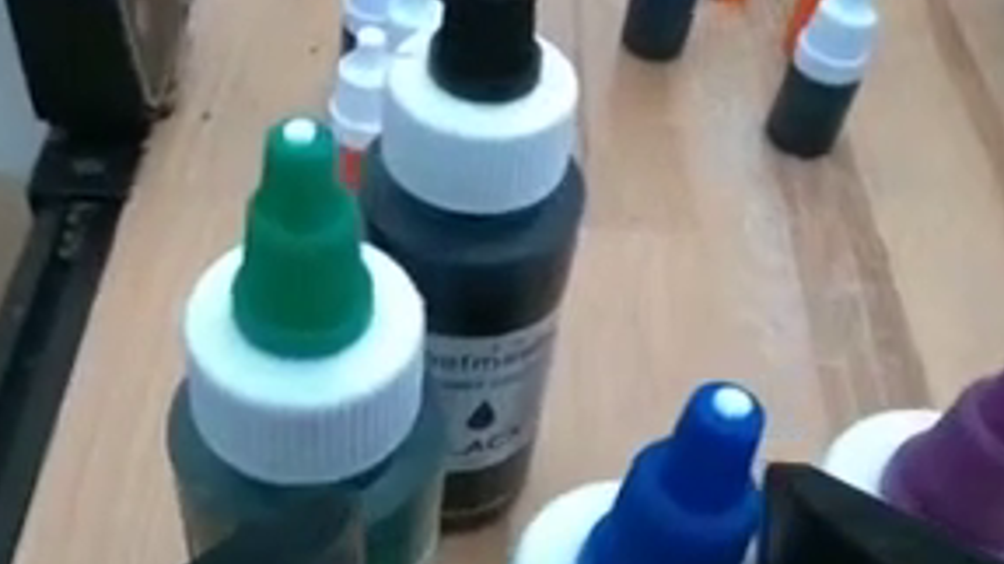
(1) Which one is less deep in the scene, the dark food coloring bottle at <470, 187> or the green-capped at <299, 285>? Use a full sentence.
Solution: Depth-wise, of the dark food coloring bottle at <470, 187> and the green-capped at <299, 285>, the nearer is the green-capped.
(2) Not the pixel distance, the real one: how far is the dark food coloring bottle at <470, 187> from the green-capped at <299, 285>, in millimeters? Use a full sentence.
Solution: The distance separating the dark food coloring bottle at <470, 187> and the green-capped at <299, 285> is roughly 47 mm.
